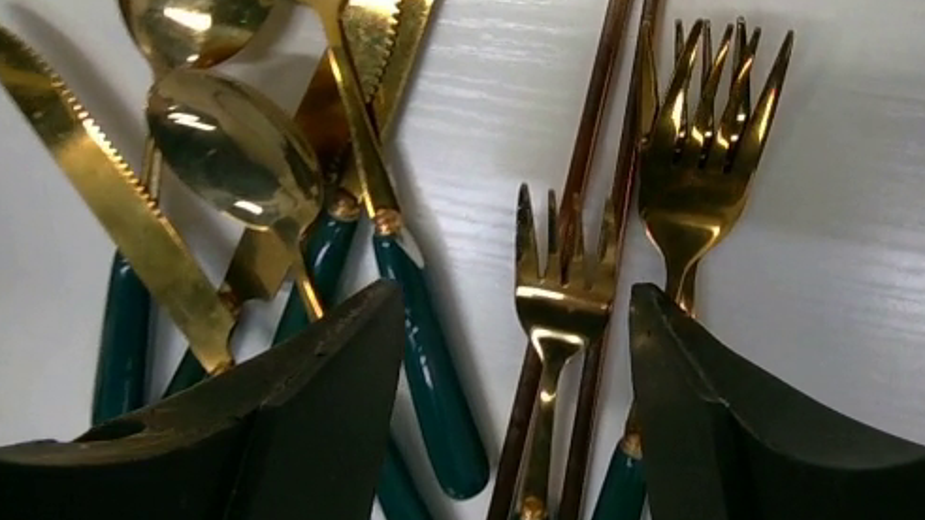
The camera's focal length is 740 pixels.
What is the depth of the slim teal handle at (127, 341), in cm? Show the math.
Physical span: about 1.3 cm
Edges: (100, 338), (148, 344)
Span in pixels = sqrt((148 - 100)^2 + (344 - 338)^2) = 48 px
Distance from the camera = focal length * physical span / span in pixels = 740 * 1.3 / 48 = 20.0 cm
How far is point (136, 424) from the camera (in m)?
0.078
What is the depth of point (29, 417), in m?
0.252
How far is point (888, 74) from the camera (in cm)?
14.9
